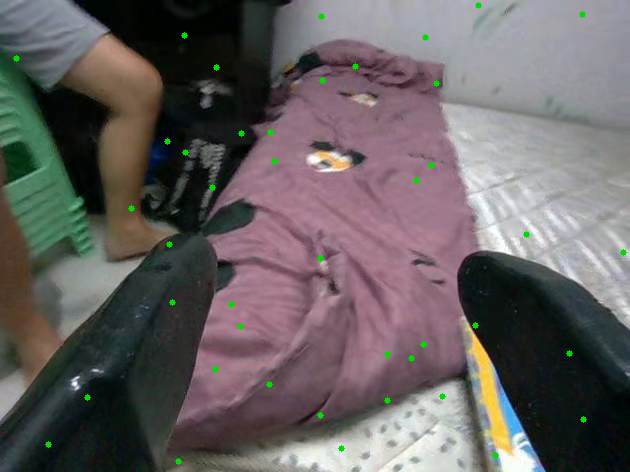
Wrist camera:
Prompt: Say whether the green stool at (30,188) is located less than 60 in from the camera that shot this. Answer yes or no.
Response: yes

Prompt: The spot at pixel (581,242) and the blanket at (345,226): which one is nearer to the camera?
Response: the blanket at (345,226)

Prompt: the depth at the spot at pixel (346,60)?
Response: roughly 50.7 in

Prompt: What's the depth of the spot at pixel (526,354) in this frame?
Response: roughly 3.0 in

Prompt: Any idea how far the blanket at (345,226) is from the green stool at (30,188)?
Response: roughly 27.5 in

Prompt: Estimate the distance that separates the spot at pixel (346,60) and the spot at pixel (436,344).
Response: roughly 44.6 in

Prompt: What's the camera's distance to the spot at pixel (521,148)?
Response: roughly 41.0 in

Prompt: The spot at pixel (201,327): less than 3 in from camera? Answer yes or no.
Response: no

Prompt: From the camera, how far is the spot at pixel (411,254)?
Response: roughly 20.2 in

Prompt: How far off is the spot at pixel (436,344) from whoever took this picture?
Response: roughly 14.7 in

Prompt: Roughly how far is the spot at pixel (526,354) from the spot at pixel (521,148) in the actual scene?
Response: roughly 43.8 in

